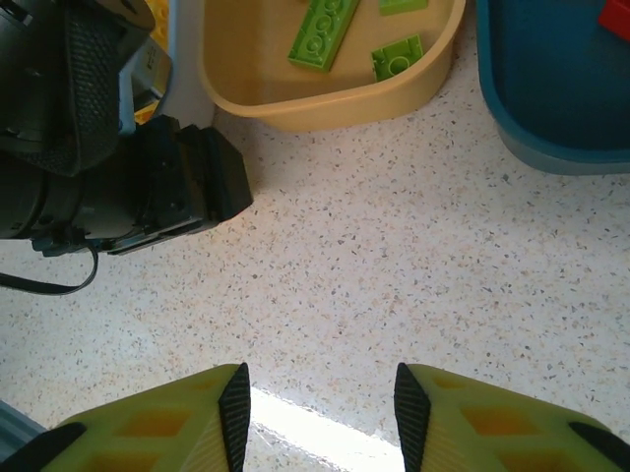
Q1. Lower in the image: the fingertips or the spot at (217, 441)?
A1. In the image, the spot at (217, 441) appears lower than the fingertips.

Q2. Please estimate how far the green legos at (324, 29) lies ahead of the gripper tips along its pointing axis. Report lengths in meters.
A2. 0.24 m ahead.

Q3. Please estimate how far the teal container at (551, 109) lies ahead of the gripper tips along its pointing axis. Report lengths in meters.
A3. 0.17 m ahead.

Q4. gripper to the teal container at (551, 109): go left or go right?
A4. The teal container at (551, 109)? right.

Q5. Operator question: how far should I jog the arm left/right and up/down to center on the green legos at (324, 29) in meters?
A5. It needs 0.00 m right and 0.09 m up.

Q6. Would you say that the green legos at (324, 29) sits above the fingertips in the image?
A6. Yes.

